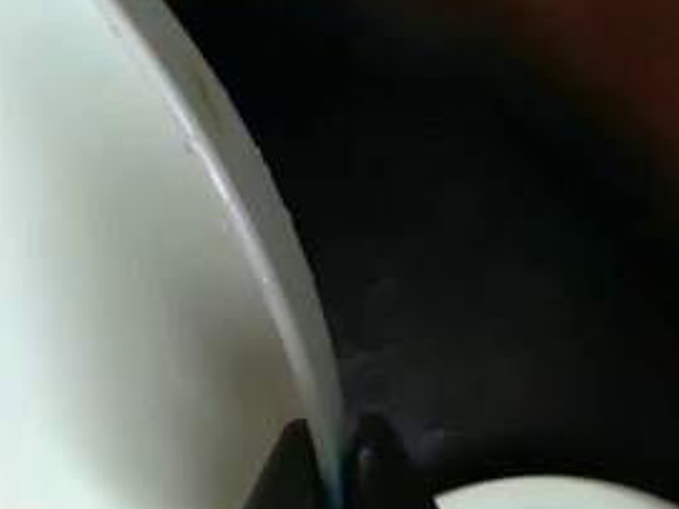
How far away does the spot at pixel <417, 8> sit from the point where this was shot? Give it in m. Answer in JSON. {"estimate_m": 0.317}
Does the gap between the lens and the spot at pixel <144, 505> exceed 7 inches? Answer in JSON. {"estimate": false}
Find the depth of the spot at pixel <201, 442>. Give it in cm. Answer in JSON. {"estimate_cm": 10.9}
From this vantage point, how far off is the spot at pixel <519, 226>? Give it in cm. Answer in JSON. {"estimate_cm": 31.0}
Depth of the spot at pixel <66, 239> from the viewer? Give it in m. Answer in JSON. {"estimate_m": 0.104}
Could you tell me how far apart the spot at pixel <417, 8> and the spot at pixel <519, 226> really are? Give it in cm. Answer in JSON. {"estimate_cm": 9.5}
